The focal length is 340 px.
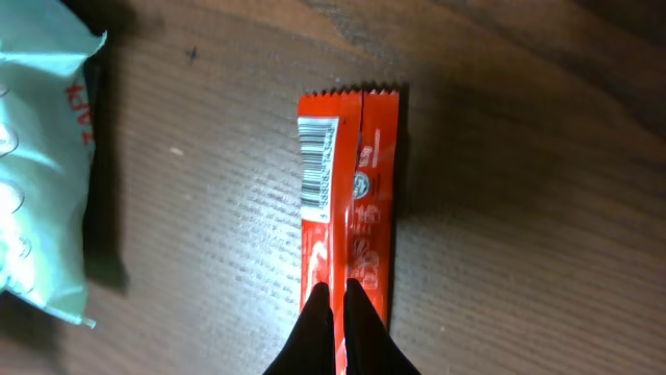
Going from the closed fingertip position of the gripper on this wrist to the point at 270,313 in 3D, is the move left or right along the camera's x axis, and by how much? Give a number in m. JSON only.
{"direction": "left", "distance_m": 0.024}

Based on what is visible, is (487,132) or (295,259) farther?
(295,259)

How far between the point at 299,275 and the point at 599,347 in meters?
0.106

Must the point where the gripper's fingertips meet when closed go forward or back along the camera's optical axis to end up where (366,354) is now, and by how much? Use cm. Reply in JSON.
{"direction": "back", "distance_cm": 3.7}

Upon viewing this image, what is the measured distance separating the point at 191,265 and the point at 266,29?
0.096 m

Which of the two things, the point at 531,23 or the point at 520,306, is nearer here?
the point at 531,23

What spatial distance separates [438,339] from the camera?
124mm

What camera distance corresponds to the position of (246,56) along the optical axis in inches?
4.44

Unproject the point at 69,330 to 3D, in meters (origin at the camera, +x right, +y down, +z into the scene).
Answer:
(-0.128, 0.071, 0.164)

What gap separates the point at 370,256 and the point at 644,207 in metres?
0.083

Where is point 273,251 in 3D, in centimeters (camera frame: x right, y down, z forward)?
(-2.2, 2.5, 12.9)

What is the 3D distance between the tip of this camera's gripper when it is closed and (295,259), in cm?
3.6

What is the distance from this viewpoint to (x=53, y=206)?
115mm

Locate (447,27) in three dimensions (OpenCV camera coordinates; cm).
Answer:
(3.5, -4.7, 9.9)

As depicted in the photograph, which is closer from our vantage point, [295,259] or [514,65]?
[514,65]

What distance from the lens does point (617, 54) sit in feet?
0.301

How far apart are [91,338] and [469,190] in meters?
0.185

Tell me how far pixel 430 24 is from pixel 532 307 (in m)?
0.098

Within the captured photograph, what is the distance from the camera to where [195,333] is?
0.485ft

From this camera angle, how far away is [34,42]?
0.097m

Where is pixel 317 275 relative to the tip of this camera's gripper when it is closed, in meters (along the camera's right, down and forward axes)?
(-0.004, -0.004, 0.021)

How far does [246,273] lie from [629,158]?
0.133 metres

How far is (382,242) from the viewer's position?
0.112 metres

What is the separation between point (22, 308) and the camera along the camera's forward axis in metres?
0.167

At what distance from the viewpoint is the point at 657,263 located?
4.03 inches
